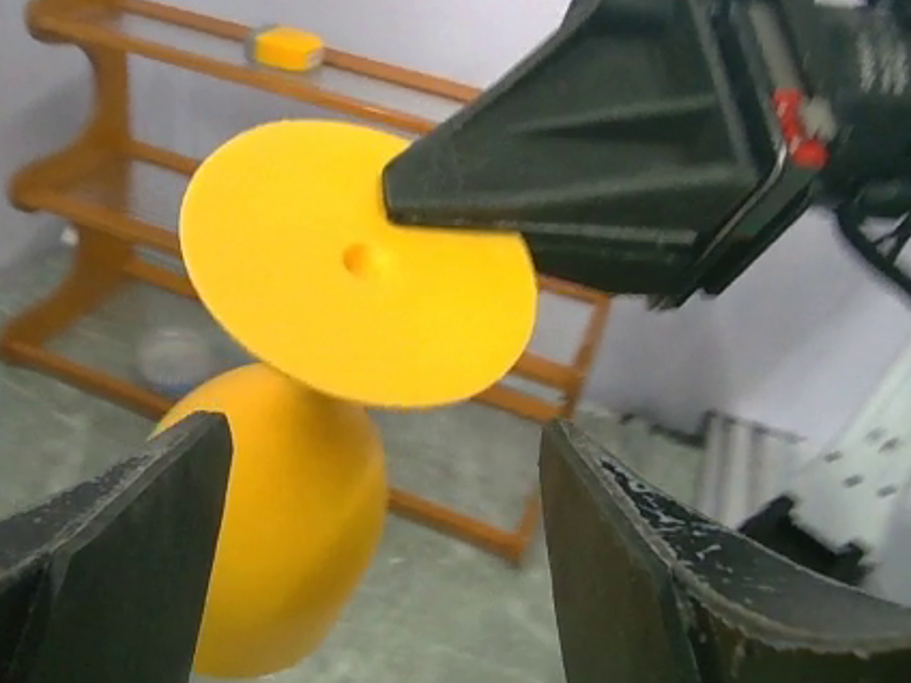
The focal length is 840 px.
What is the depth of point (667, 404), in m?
0.856
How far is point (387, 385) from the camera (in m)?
0.153
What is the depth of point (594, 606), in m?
0.111
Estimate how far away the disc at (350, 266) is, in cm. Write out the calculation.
Actual size ≈ 7.2 cm
Endpoints: (215, 151), (489, 383)
Size in the image = √((489 - 215)² + (383 - 151)²) = 359 px
Depth = focal length × actual size / size in the image = 840 × 7.2 / 359 = 16.8 cm
